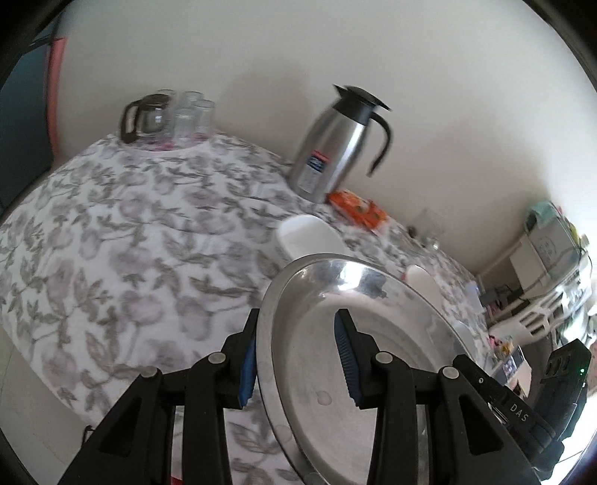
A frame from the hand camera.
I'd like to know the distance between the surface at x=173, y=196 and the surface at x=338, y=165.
Looks like 334 millimeters.
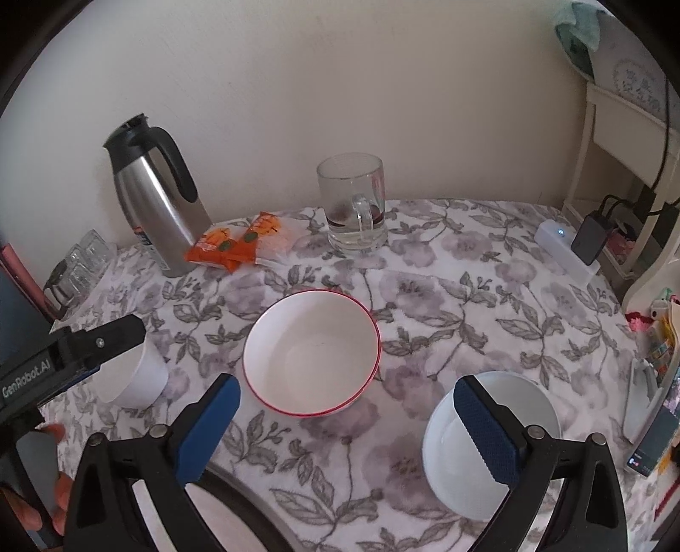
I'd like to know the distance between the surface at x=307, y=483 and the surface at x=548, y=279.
Looks like 372 millimeters.
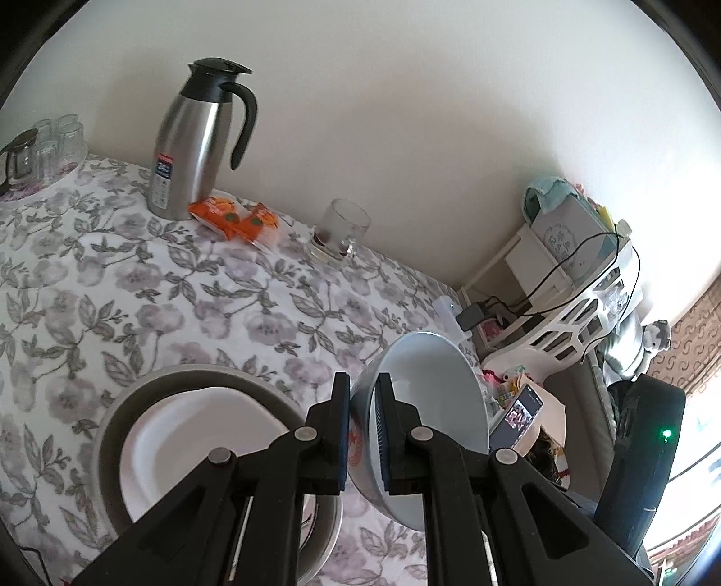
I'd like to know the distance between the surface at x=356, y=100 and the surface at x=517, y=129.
Looks like 359 millimeters.
